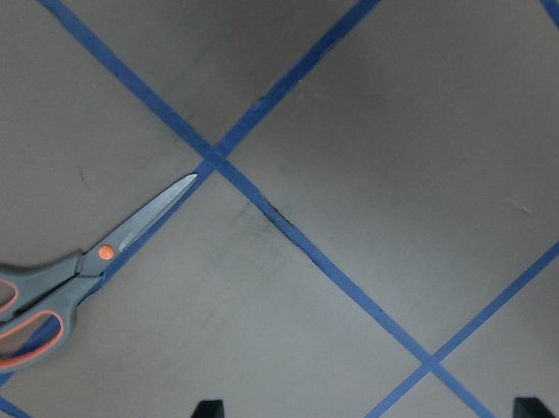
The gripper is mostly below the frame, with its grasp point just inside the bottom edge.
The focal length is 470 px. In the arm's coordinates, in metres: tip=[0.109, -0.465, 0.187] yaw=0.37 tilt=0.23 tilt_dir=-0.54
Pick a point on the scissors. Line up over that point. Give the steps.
Scissors: pixel (51, 290)
Spot straight below the gripper: (307, 244)
Gap right in the image ≈ -0.179 m
Gap up in the image ≈ -0.022 m
Image right, in the arm's axes = (cos(yaw), sin(yaw)) = (cos(0.37), sin(0.37)) = (0.932, 0.362)
Image up, in the arm's axes = (-sin(yaw), cos(yaw)) = (-0.362, 0.932)
Move = gap right · image right + gap up · image up = -0.179 · (0.932, 0.362) + (-0.022) · (-0.362, 0.932) = (-0.159, -0.085) m
Goal = tip + move = (0.109, -0.465) + (-0.159, -0.085) = (-0.050, -0.550) m
Length of the move = √((-0.159)² + (-0.085)²) = 0.180 m
Lined up to begin with (within 0.02 m)? 0.180 ≥ 0.02, so no
